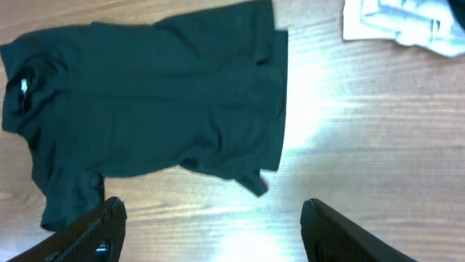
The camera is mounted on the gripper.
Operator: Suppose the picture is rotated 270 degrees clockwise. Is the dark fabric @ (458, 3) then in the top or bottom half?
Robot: top
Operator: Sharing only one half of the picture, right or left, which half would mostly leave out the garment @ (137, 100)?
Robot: right
